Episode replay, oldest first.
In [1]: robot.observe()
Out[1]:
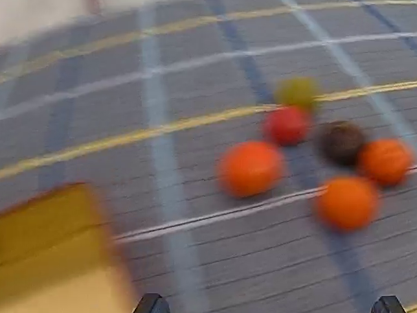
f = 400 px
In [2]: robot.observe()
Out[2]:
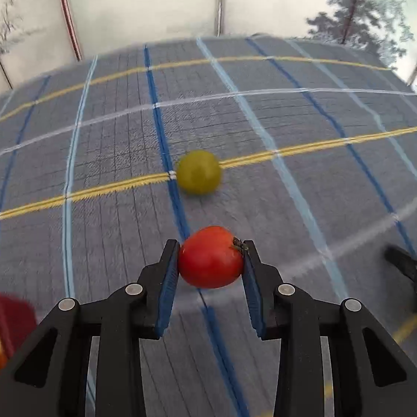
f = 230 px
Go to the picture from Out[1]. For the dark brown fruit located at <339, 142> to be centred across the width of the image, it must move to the left.
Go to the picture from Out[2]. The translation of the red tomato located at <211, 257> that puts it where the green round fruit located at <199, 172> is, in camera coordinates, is 0.8 cm left, 4.5 cm up and 6.6 cm forward.
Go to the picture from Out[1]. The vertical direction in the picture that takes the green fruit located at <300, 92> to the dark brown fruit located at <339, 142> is down.
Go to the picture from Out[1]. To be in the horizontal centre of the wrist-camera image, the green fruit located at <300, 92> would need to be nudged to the left.
